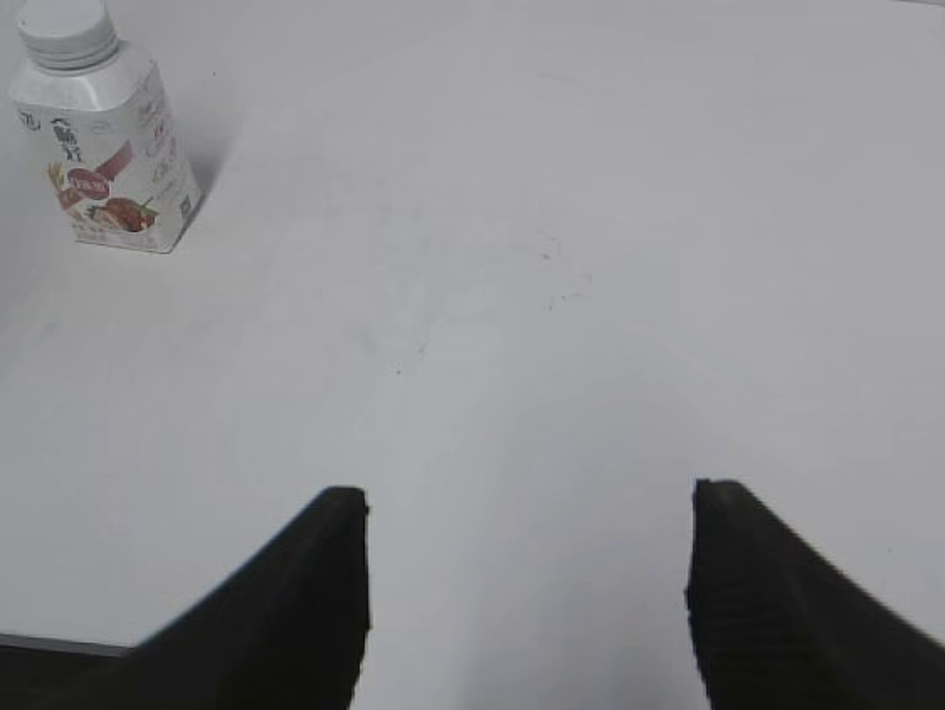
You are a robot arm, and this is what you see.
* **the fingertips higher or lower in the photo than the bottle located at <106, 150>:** Lower
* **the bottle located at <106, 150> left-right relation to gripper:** Left
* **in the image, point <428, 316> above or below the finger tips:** Above
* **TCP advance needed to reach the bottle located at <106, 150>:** 0.32 metres
